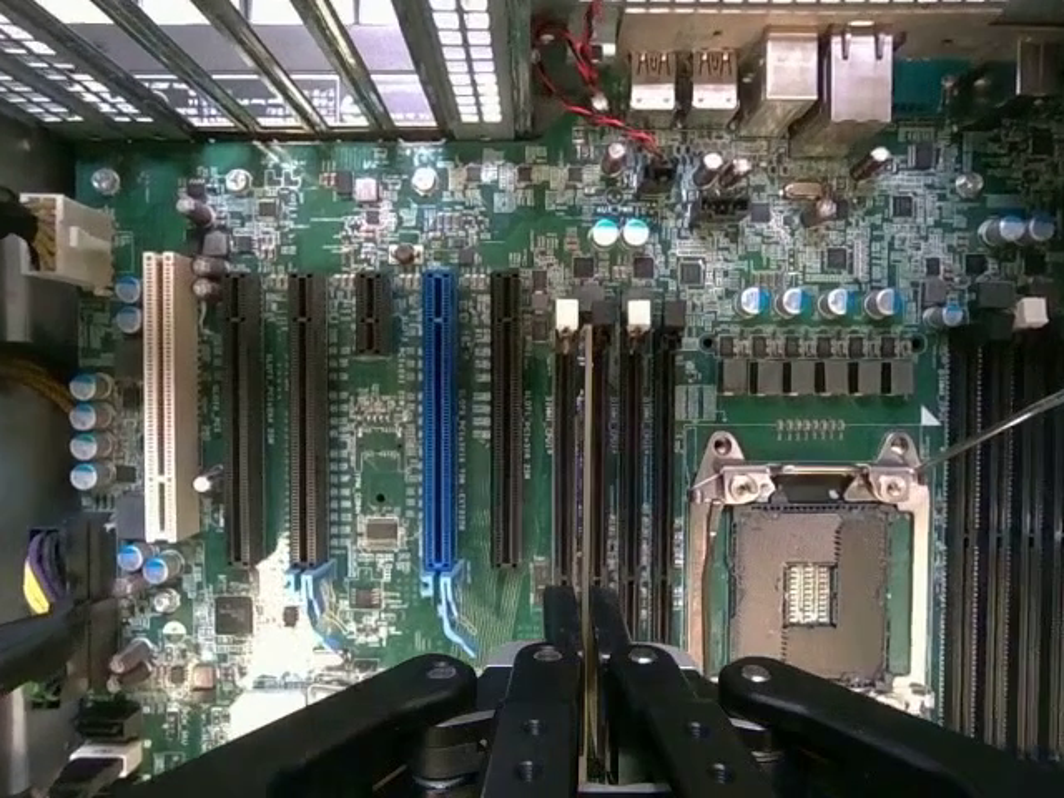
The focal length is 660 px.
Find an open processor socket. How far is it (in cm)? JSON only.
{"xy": [817, 581], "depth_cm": 20.6}
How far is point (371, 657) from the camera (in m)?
0.208
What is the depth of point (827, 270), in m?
0.205
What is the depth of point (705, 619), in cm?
20.6
